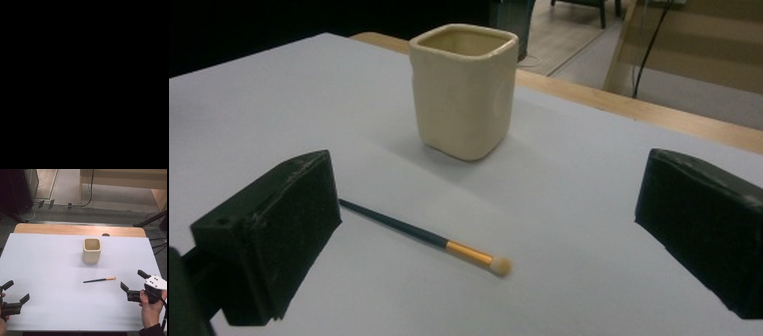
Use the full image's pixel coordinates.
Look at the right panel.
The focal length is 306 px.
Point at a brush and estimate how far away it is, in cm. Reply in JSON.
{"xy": [424, 235], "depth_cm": 23.5}
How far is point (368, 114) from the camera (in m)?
0.385
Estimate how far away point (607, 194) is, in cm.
27.4
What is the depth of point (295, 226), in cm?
6.8
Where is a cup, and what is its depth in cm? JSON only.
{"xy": [463, 87], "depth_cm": 25.1}
